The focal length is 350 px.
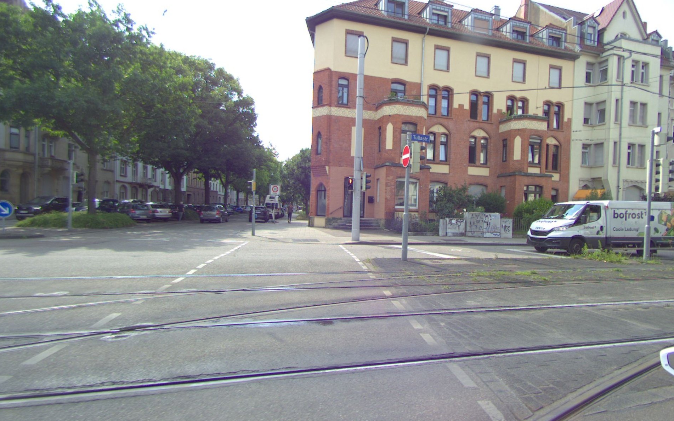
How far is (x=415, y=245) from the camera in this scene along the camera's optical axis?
1510 cm

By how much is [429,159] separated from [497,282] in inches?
807

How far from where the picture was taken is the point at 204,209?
29.3 m

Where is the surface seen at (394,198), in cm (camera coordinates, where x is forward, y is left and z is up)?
(2800, -461, 92)

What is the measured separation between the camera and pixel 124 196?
51118 mm

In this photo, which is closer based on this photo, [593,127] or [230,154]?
[593,127]

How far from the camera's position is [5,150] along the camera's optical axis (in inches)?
1210

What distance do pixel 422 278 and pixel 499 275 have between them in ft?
6.27

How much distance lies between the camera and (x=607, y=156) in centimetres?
2920

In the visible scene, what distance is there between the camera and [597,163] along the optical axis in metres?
29.6

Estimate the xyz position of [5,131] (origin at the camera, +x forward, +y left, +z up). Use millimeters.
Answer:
(30779, 28971, 6616)

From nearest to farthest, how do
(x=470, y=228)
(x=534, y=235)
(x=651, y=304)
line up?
(x=651, y=304) < (x=534, y=235) < (x=470, y=228)

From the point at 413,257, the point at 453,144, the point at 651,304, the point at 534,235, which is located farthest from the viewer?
the point at 453,144

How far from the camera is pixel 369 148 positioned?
25.3 m

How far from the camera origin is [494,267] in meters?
8.89

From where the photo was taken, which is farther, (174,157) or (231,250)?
(174,157)

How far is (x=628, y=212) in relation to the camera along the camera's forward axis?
14308mm

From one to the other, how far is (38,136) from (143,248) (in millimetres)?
34609

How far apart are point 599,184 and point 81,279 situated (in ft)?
119

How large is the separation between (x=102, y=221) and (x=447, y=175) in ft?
76.7

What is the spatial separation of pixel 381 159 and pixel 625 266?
52.2 feet

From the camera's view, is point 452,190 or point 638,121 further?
point 638,121

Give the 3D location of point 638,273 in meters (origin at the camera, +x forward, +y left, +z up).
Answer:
(8.80, -7.66, -1.53)
